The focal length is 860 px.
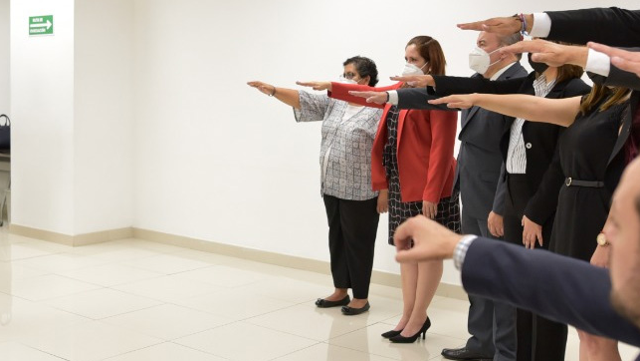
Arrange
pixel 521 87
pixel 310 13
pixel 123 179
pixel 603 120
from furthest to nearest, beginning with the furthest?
pixel 123 179 > pixel 310 13 > pixel 521 87 > pixel 603 120

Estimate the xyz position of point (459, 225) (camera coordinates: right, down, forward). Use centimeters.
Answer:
(82, 27, 528)

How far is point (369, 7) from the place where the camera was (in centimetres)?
674

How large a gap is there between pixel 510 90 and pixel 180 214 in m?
4.56

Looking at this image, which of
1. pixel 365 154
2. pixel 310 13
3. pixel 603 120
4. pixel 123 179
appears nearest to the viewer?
pixel 603 120

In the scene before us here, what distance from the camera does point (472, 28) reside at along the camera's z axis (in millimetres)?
3216

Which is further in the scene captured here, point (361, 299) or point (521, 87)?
point (361, 299)

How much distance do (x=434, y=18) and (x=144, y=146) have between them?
3293mm

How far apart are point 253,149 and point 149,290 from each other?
1757 millimetres

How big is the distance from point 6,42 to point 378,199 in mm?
5975

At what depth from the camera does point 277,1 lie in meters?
7.26

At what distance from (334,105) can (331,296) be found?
1350 millimetres

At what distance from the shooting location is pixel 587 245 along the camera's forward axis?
3.45m

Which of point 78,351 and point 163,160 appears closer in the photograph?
point 78,351

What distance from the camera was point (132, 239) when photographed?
27.7 feet

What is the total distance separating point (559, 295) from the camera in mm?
1493

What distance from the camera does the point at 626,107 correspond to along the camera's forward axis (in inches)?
132

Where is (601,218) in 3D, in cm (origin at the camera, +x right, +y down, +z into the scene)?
(107, 15, 345)

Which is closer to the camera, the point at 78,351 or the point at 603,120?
the point at 603,120

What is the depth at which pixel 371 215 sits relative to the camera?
5.75m

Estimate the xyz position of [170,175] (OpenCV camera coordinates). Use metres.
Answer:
(-1.43, -0.05, 8.15)

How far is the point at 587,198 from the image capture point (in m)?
3.45

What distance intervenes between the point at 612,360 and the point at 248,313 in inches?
115
